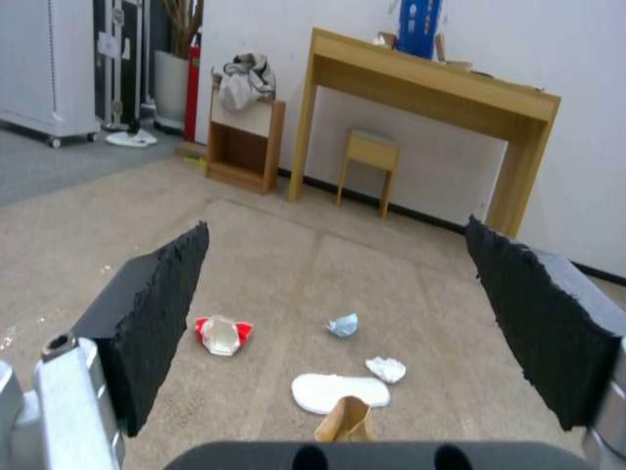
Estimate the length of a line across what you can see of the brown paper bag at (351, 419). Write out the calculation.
Physical size ≈ 11.2 cm
Opposite edges: (323, 419), (372, 419)
Apparent size = 372 − 323 = 49 px
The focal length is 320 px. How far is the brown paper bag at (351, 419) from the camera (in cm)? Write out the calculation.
Depth = focal length × physical size / apparent size = 320 × 11.2 / 49 = 73.1 cm
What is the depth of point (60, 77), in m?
1.815
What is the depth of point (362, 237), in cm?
183.5
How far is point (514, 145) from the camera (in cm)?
199.6
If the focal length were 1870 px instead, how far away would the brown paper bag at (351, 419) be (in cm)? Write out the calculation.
Depth = focal length × physical size / apparent size = 1870 × 11.2 / 49 = 427.4 cm
